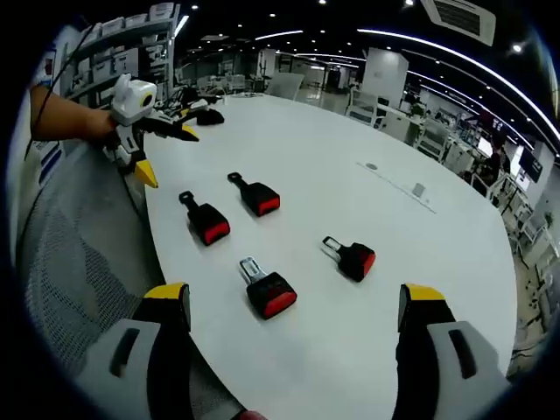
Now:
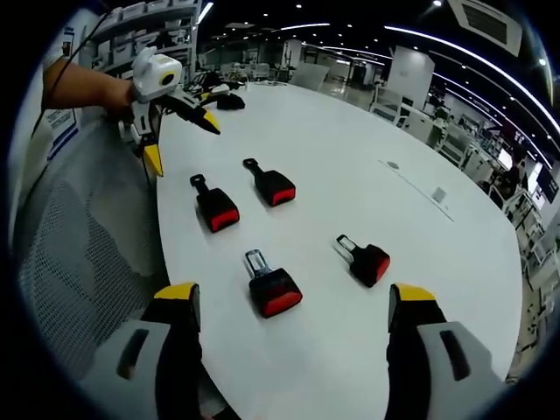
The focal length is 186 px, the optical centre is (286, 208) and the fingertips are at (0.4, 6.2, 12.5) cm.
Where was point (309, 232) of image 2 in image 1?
[296, 237]
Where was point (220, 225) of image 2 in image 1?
[212, 238]
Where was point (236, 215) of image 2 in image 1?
[227, 227]
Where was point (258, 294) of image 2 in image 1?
[256, 298]
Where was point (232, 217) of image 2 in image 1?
[223, 229]
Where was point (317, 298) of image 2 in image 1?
[311, 297]
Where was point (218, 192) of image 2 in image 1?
[207, 207]
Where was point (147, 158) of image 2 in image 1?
[140, 172]
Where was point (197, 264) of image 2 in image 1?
[195, 276]
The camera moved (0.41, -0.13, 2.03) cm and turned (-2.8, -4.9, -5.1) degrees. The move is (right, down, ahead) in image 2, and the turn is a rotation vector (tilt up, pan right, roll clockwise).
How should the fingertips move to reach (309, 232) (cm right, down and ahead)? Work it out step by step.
In image 1: (296, 237)
Lens distortion: small
With the camera's turn undone = (296, 237) rotated by (2.8, 4.9, 5.1) degrees = (310, 229)
Disparity in y = 229 - 232 = -3 px, too small to triangulate
Depth by eye: about 30.0 cm
Right of the camera: about 3.8 cm
Down from the camera: about 4.0 cm
From the fingertips = (right, down, depth) - fingertips = (3.8, 4.0, 30.0) - (0.4, 6.2, 12.5) = (3.4, -2.2, 17.5) cm
Between the fingers? no
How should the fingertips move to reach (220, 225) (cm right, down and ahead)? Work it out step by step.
In image 1: (212, 238)
Lens distortion: small
With the camera's turn undone = (212, 238) rotated by (2.8, 4.9, 5.1) degrees = (228, 222)
Disparity in x = 228 - 220 = 8 px, too small to triangulate
Depth by eye: about 26.9 cm
Right of the camera: about -10.1 cm
Down from the camera: about 2.6 cm
From the fingertips = (right, down, depth) - fingertips = (-10.1, 2.6, 26.9) - (0.4, 6.2, 12.5) = (-10.5, -3.6, 14.4) cm
Between the fingers? no
